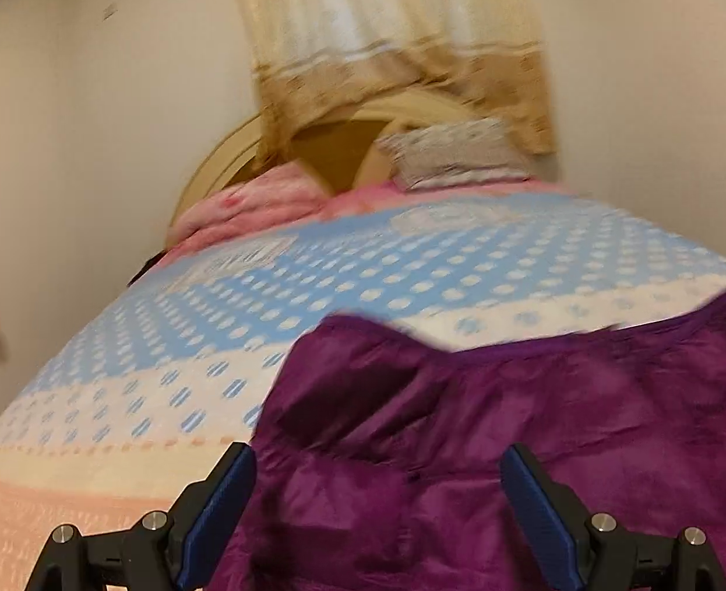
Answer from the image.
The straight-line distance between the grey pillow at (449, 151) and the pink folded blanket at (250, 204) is 82 cm.
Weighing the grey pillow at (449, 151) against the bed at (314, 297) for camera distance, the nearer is the bed.
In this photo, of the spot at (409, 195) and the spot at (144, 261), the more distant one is the spot at (144, 261).
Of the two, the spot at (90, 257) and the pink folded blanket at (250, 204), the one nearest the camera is the pink folded blanket at (250, 204).
